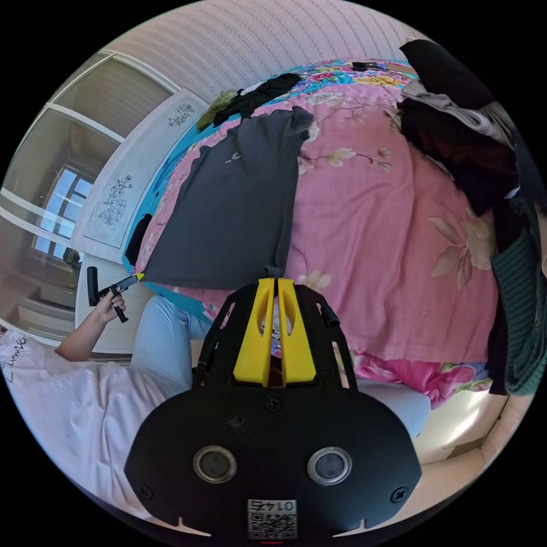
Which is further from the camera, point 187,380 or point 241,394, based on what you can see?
point 187,380

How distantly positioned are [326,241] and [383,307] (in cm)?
10.4

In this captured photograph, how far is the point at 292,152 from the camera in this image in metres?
0.254

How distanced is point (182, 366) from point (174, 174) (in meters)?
0.891

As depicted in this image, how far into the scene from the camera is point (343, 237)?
18.4 cm

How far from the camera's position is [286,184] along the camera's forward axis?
23.8 cm

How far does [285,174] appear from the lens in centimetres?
24.6

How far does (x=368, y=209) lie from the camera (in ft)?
0.566

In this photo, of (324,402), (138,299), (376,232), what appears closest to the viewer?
(324,402)

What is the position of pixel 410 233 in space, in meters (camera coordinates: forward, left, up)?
(0.139, -0.157, 0.053)

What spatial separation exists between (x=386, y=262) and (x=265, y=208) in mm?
195

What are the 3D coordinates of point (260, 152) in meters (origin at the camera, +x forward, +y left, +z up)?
(0.286, 0.032, 0.280)

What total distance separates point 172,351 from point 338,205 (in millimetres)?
497

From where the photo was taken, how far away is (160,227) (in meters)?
0.491

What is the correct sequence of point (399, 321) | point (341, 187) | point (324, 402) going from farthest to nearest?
1. point (341, 187)
2. point (399, 321)
3. point (324, 402)

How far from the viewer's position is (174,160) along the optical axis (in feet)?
2.726

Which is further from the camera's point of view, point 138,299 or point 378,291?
point 138,299

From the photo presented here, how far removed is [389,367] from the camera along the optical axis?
14.3 centimetres

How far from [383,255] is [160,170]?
1.502 meters

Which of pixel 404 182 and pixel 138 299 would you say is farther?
pixel 138 299

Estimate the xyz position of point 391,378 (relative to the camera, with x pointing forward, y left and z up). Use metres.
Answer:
(0.148, -0.150, -0.126)

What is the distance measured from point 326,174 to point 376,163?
0.270 feet

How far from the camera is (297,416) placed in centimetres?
4.0
